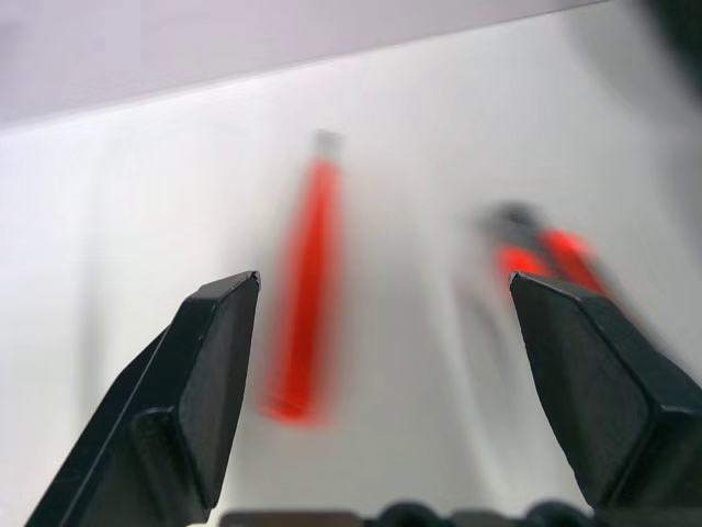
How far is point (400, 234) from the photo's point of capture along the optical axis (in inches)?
5.80

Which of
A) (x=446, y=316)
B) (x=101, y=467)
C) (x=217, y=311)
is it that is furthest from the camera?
(x=446, y=316)

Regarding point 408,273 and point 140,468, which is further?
point 408,273

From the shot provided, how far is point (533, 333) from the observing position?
0.306 feet

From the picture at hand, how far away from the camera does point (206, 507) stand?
0.070m

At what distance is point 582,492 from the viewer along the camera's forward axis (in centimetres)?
7.4

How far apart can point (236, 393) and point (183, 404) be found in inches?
0.86

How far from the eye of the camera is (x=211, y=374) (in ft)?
0.231

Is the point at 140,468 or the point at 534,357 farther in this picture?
the point at 534,357

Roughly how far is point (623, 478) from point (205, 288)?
8.0cm

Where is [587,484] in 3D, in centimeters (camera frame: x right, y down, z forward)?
(4.0, 3.7, 7.2)

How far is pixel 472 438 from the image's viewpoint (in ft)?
0.384

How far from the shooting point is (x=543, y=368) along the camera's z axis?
0.088 metres

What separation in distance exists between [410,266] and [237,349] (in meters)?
0.074

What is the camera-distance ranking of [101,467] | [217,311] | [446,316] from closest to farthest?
[101,467] < [217,311] < [446,316]

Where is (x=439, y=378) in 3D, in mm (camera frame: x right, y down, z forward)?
(26, 33, 127)

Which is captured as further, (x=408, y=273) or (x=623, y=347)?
(x=408, y=273)

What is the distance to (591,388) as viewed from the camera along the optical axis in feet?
0.235

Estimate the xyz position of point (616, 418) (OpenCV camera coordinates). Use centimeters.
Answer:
(4.1, 2.4, 6.5)

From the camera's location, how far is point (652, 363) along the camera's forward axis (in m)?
0.065
